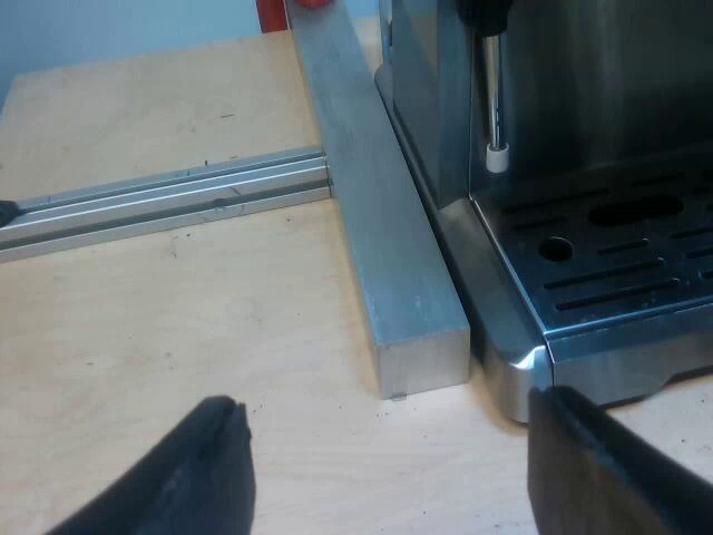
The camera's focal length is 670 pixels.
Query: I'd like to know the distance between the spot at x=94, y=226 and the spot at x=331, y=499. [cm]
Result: ~28 cm.
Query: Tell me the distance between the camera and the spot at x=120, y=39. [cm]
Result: ~70 cm.
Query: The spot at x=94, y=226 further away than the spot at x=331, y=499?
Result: Yes.
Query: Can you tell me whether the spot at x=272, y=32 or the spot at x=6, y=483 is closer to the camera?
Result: The spot at x=6, y=483.
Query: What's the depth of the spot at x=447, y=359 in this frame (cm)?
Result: ~37 cm.
